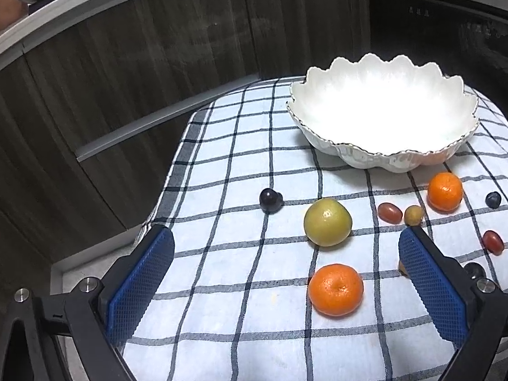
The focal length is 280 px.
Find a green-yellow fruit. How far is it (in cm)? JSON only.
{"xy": [327, 221], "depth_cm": 25.2}
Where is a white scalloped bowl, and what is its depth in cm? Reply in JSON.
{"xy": [397, 116], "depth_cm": 43.0}
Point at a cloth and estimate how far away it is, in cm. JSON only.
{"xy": [230, 343], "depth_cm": 19.8}
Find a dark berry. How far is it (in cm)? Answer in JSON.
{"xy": [270, 199], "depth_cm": 31.1}
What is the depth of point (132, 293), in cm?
7.0
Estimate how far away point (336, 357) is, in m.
0.177
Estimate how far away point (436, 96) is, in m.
0.414
